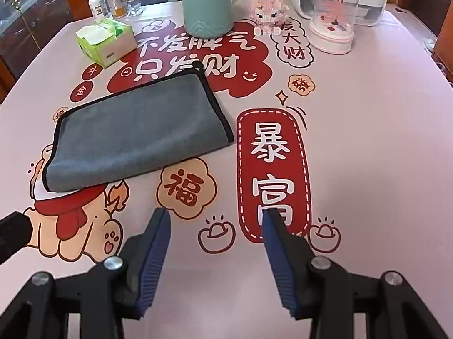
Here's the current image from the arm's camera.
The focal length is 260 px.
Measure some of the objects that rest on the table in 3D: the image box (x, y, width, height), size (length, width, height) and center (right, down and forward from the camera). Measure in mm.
- gray cloth: [42, 69, 192, 123]; [292, 177, 32]; [-157, -66, 378] mm

